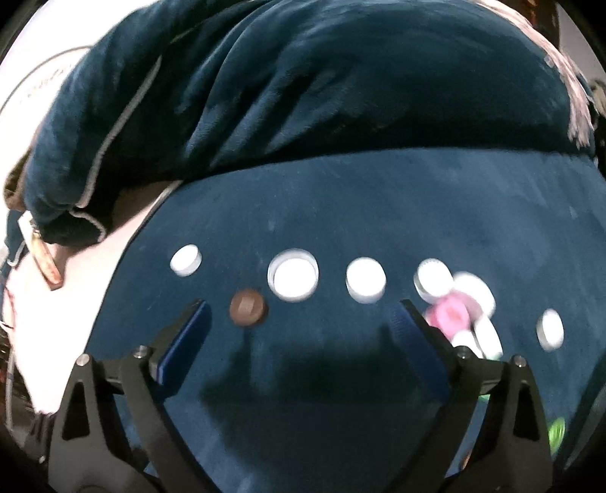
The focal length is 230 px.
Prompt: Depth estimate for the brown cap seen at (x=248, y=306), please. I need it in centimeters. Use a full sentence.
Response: The brown cap seen at (x=248, y=306) appears at a camera distance of 17.1 centimeters.

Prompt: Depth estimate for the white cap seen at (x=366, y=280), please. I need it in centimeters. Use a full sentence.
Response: The white cap seen at (x=366, y=280) appears at a camera distance of 16.9 centimeters.

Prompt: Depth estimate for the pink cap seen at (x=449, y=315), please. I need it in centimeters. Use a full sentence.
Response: The pink cap seen at (x=449, y=315) appears at a camera distance of 12.9 centimeters.

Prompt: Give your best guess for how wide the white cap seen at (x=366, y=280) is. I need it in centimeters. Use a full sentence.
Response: Side to side, the width of the white cap seen at (x=366, y=280) is about 3.2 centimeters.

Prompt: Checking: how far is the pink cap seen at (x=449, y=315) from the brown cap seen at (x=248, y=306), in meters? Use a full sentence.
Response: Measured point to point, the pink cap seen at (x=449, y=315) and the brown cap seen at (x=248, y=306) are 0.147 meters apart.

